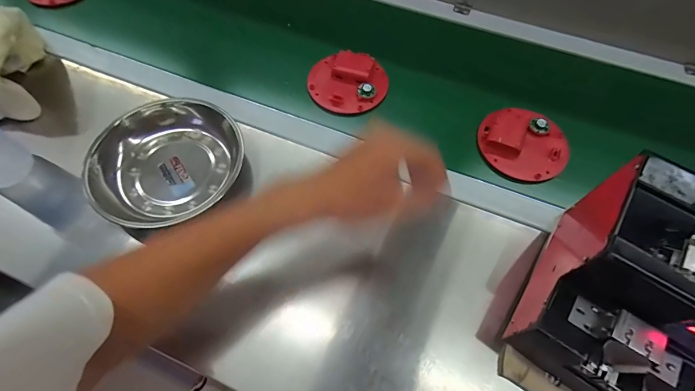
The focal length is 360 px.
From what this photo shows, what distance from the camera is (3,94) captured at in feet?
1.503

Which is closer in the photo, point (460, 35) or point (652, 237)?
point (652, 237)

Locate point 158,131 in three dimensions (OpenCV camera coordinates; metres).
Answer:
(-0.259, -0.087, 0.490)

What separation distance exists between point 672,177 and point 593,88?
31.3 cm

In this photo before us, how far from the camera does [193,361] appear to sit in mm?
427

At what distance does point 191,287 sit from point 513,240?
0.466 m

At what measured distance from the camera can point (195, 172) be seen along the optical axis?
18.66 inches

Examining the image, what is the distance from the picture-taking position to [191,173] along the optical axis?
18.62 inches

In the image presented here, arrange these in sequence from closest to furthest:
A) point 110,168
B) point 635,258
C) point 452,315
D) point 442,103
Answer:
point 635,258 < point 110,168 < point 452,315 < point 442,103

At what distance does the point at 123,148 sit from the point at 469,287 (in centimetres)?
54.9

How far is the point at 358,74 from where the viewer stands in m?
0.545

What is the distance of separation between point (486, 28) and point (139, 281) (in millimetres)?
642

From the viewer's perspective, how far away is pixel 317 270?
0.502 m

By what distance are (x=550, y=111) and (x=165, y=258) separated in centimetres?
59.9

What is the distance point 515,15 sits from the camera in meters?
0.829

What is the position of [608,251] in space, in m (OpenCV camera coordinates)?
(0.198, 0.043, 0.271)

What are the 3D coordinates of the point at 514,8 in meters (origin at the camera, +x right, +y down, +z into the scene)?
(0.385, -0.431, 0.826)

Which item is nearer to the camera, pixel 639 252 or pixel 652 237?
pixel 639 252

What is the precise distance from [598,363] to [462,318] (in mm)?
284

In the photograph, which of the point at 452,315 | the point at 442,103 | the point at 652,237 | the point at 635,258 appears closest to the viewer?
the point at 635,258

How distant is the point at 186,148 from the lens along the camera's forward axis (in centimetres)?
49.7

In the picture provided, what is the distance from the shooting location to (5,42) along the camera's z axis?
464 millimetres
